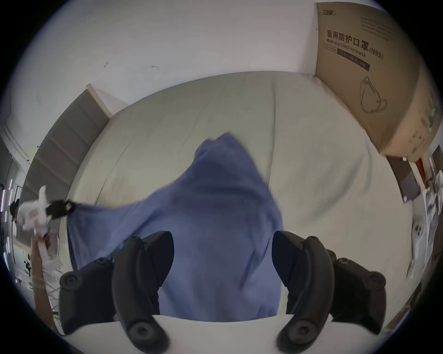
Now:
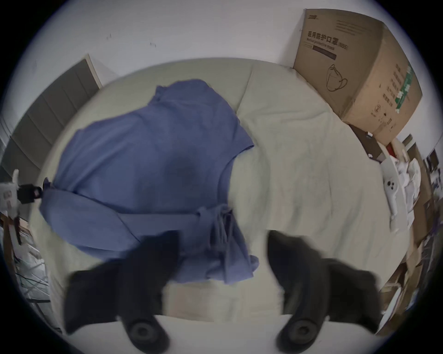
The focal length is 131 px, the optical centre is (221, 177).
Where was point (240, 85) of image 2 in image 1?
[264, 127]
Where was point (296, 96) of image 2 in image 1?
[333, 133]
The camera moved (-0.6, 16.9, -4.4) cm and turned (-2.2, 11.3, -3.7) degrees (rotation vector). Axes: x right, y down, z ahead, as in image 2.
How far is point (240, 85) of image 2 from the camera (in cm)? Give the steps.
Match in image 1: (264, 127)
Lens distortion: too large to triangulate
Estimated depth ≈ 35.7 cm
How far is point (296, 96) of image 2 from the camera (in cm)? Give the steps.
Match in image 1: (333, 133)
Lens distortion: too large to triangulate
Estimated depth ≈ 35.0 cm
